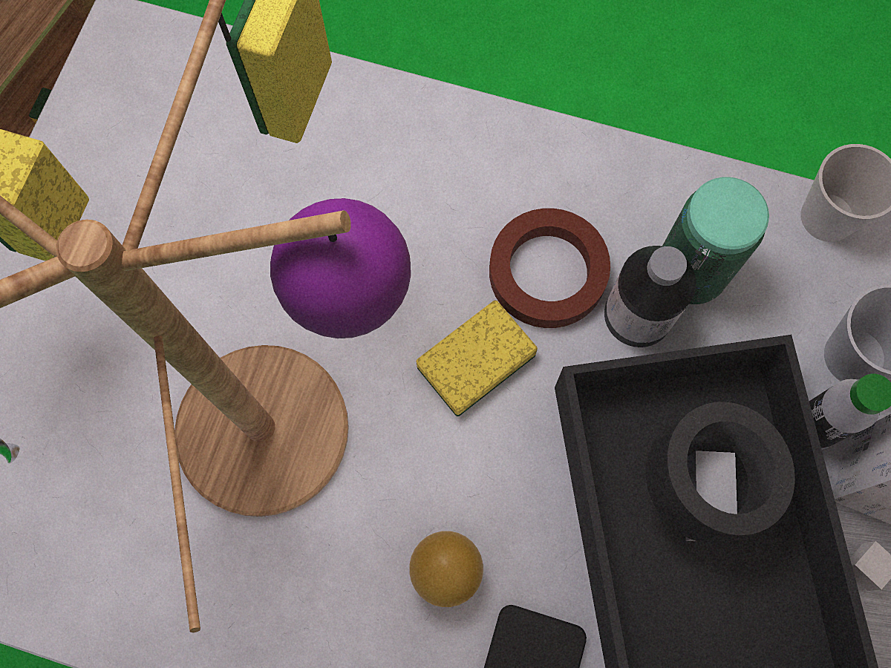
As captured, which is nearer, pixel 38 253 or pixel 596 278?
pixel 38 253

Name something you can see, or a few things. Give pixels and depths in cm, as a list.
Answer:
- bottle (849, 407): 76.8 cm
- jar (719, 232): 78.9 cm

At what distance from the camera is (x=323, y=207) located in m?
0.46

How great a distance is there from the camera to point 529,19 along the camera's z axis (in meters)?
1.78

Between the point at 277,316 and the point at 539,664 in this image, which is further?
the point at 277,316

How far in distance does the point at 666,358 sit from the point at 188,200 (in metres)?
0.49

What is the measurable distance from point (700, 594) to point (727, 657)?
0.06m

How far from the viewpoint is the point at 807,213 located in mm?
919

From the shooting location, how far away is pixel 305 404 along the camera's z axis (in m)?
0.88

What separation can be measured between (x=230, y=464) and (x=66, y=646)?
20.7 centimetres

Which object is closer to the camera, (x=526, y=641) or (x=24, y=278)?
(x=24, y=278)

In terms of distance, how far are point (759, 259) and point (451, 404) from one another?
335 mm

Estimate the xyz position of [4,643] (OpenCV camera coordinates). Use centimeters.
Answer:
(-38.3, 26.9, 83.4)

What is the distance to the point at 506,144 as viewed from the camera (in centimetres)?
97.0

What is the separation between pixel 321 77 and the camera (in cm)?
64.5

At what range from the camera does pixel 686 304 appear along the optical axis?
0.82 metres

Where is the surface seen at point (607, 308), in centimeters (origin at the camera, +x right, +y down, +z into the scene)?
(15.1, -2.4, 89.5)

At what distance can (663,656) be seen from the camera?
2.692 ft
